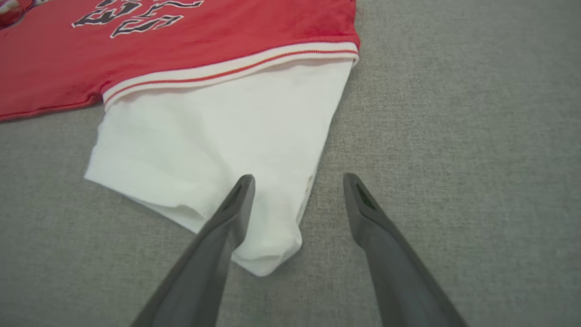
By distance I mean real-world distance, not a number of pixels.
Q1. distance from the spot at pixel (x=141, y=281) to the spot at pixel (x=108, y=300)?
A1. 2.0 centimeters.

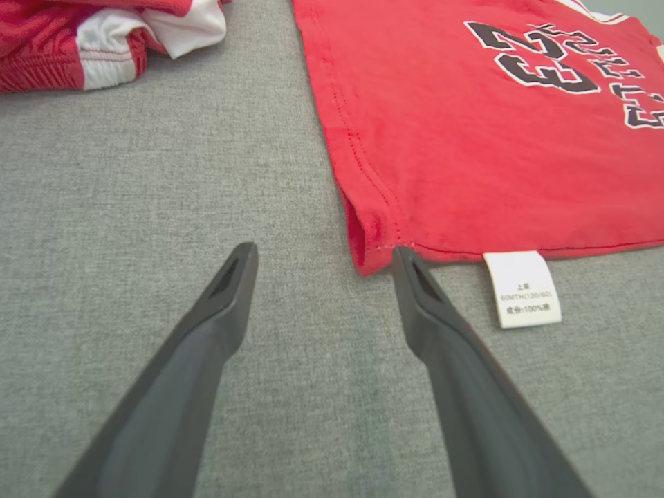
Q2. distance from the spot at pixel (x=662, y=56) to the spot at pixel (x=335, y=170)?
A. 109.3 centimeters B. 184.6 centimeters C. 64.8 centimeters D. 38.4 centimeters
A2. D. 38.4 centimeters

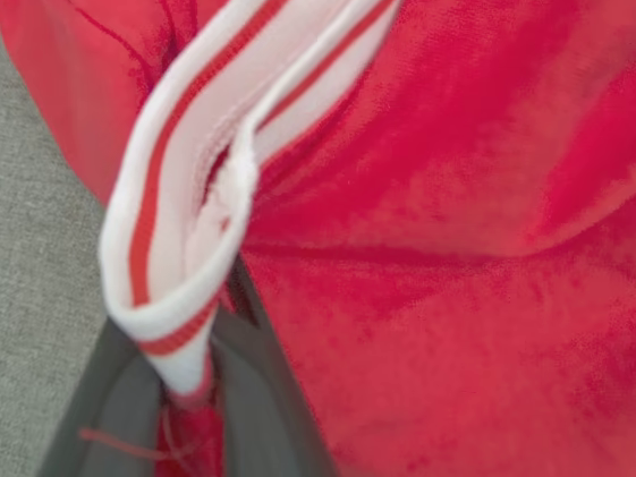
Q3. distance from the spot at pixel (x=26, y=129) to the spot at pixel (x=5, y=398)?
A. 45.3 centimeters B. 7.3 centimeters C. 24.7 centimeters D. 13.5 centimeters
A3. B. 7.3 centimeters

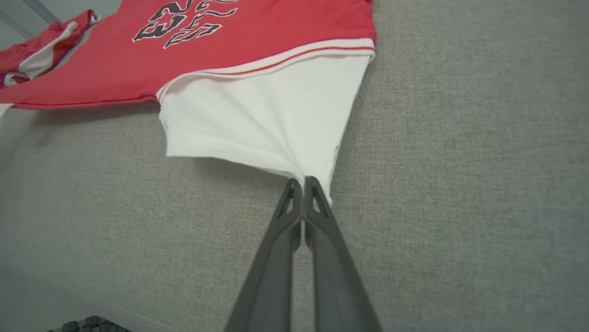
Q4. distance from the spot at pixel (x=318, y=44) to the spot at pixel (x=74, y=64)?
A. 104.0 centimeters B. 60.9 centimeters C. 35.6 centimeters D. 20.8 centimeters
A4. C. 35.6 centimeters

